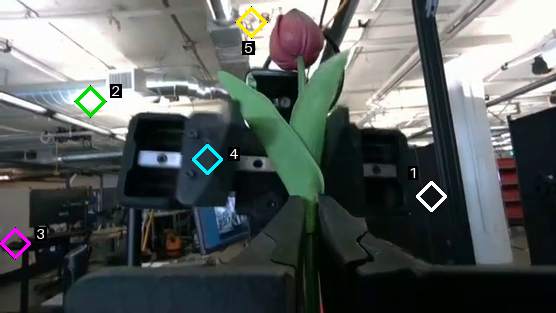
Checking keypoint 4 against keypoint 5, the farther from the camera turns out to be keypoint 5.
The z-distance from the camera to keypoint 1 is 3.6 m.
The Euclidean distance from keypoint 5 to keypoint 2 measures 2.3 m.
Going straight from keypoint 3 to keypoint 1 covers 4.9 m.
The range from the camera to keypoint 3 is 3.1 m.
